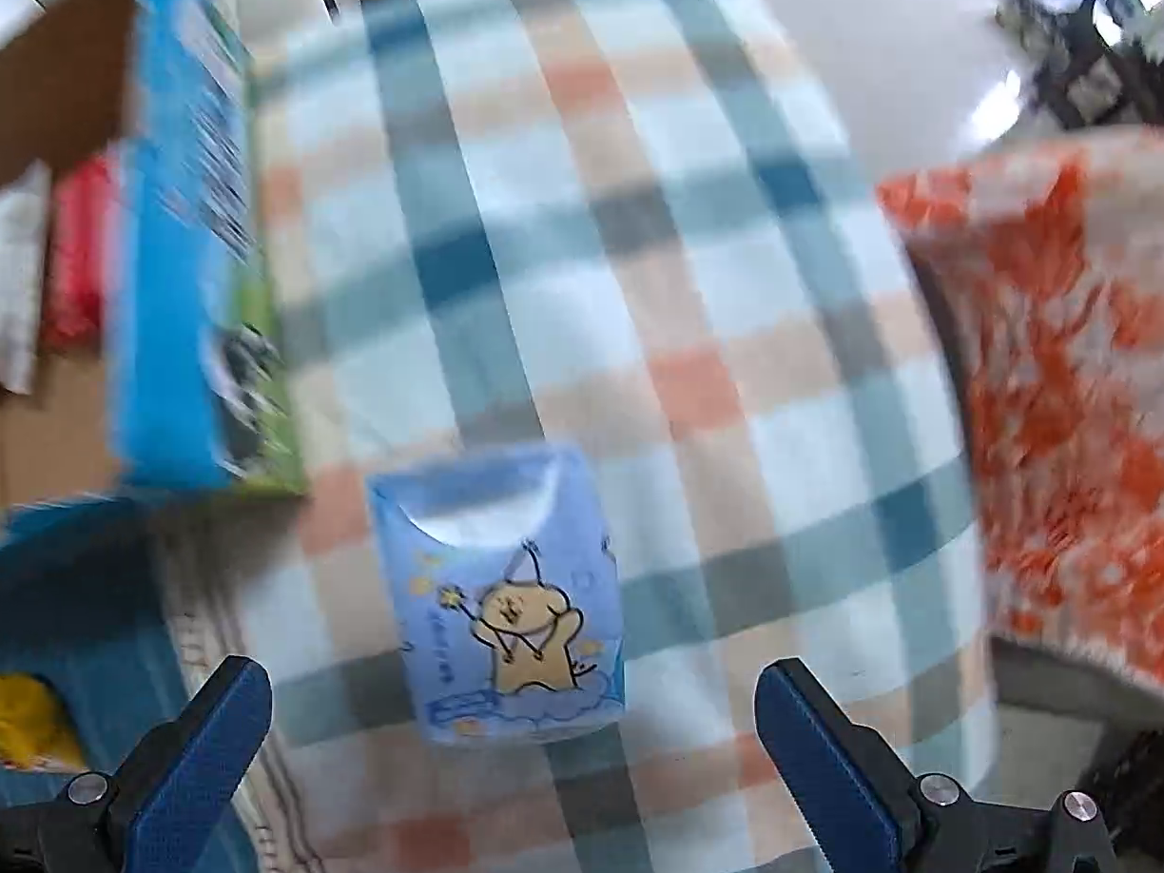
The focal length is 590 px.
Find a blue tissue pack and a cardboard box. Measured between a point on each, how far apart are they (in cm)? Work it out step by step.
Blue tissue pack: pixel (496, 559), depth ≈ 18.2 cm
Cardboard box: pixel (164, 404), depth ≈ 12.7 cm
Difference in the image plane ≈ 9.3 cm
Depth difference = 18.2 − 12.7 = 5.5 cm
Straight-line distance = √(difference in the image plane² + depth difference²) = √(9.3² + 5.5²) = 10.8 cm
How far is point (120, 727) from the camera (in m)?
0.23
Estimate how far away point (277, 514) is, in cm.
22.1
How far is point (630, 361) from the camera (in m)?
0.20
